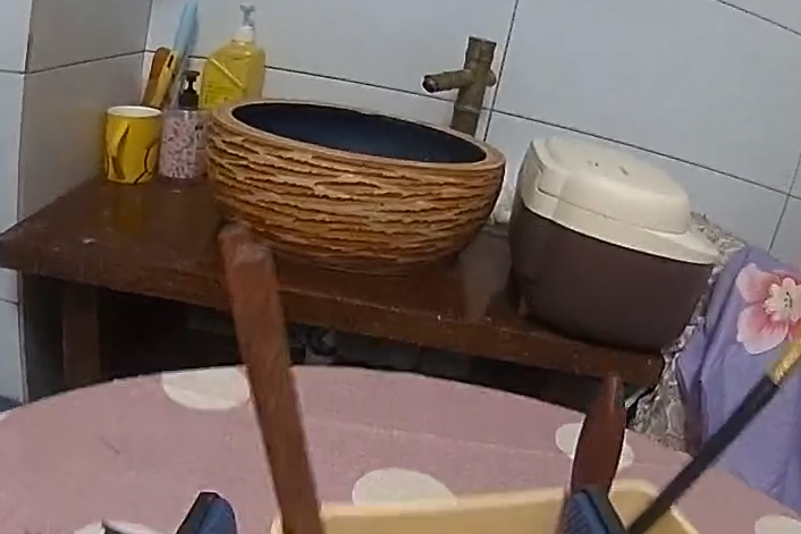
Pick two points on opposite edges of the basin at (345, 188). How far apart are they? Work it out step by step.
Physical size ≈ 33.8 cm
Edges: (209, 160), (486, 218)
Apparent size = √((486 − 209)² + (218 − 160)²) = 283 px
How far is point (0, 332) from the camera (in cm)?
82.9
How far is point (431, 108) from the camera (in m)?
1.11
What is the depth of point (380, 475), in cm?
47.3
